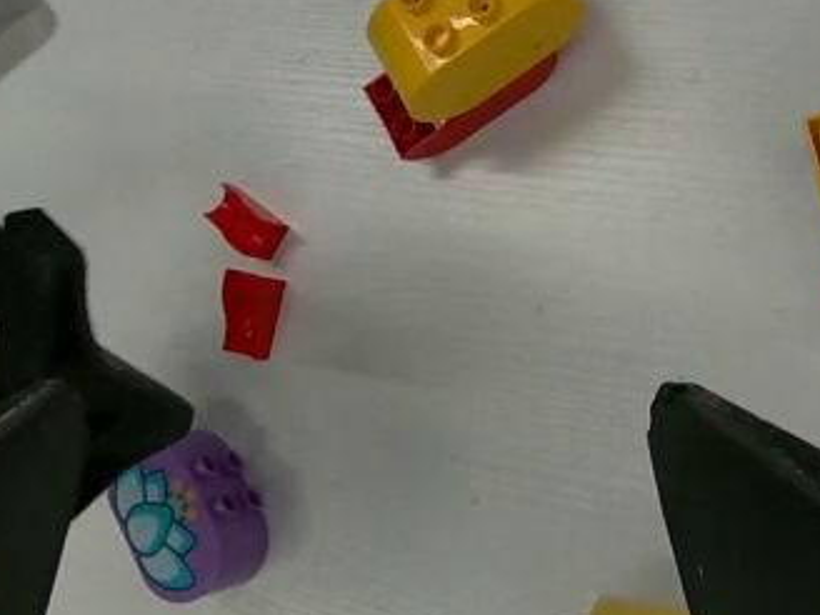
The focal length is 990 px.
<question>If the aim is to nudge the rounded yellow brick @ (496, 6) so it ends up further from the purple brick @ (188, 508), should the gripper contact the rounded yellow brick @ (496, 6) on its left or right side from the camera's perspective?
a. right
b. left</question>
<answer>b</answer>
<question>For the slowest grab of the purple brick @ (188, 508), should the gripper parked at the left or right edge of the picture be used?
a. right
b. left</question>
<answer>a</answer>
